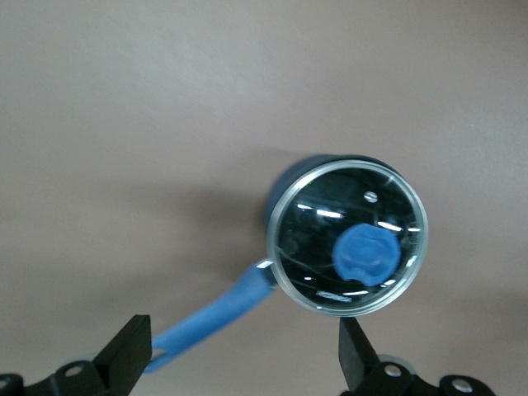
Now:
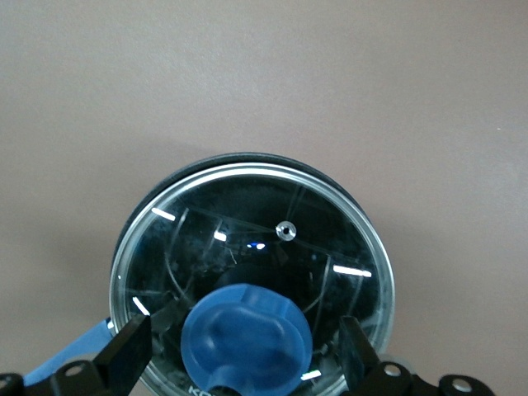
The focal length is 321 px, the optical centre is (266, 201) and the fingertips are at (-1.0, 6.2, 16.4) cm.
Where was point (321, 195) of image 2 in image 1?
[386, 176]
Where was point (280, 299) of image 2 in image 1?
[379, 229]
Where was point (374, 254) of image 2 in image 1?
[414, 206]
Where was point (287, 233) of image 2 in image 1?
[372, 198]
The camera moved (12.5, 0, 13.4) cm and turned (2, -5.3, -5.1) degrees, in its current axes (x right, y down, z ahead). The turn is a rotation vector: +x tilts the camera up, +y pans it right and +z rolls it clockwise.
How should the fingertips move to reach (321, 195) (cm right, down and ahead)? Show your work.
In image 1: (386, 176)
Lens distortion: small
Without the rotation = (386, 176) rotated by (-2, 5.3, 5.1) degrees = (422, 199)
Disparity in x = 422 - 321 = 101 px
Pixels from centre = 422 - 266 = 156 px
Depth = (focal length · move right - pixels from centre · move ahead) / disparity = (321 · 12.5 - 156 · 13.4) / 101 = (4012.5 - 2090.4) / 101 = 1922.1 / 101 = 19.0 cm
Right of the camera = (x - centre x) · depth / focal length = (321 - 266) · 19.0 / 321 = 3.3 cm
Down from the camera = (y - centre y) · depth / focal length = (195 - 201) · 19.0 / 321 = -0.4 cm
From the fingertips = (right, down, depth) - fingertips = (3.3, -0.4, 19.0) - (-1.0, 6.2, 16.4) = (4.3, -6.6, 2.6) cm
Between the fingers? no
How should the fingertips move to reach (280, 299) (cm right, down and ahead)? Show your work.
In image 1: (379, 229)
Lens distortion: small
Without the rotation = (379, 229) rotated by (-2, 5.3, 5.1) degrees = (411, 253)
Disparity in x = 411 - 280 = 131 px
Pixels from centre = 411 - 266 = 145 px
Depth = (focal length · move right - pixels from centre · move ahead) / disparity = (321 · 12.5 - 145 · 13.4) / 131 = (4012.5 - 1943) / 131 = 2069.5 / 131 = 15.8 cm
Right of the camera = (x - centre x) · depth / focal length = (280 - 266) · 15.8 / 321 = 0.7 cm
Down from the camera = (y - centre y) · depth / focal length = (299 - 201) · 15.8 / 321 = 4.8 cm
From the fingertips = (right, down, depth) - fingertips = (0.7, 4.8, 15.8) - (-1.0, 6.2, 16.4) = (1.7, -1.4, -0.6) cm
Between the fingers? maybe
